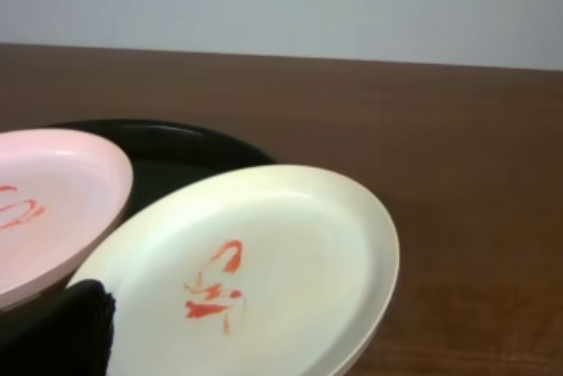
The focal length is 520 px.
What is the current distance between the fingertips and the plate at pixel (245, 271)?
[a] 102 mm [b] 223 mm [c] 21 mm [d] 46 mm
b
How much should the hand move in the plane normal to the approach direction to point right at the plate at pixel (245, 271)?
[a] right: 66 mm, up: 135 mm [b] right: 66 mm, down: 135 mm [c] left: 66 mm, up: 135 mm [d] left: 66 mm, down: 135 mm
d
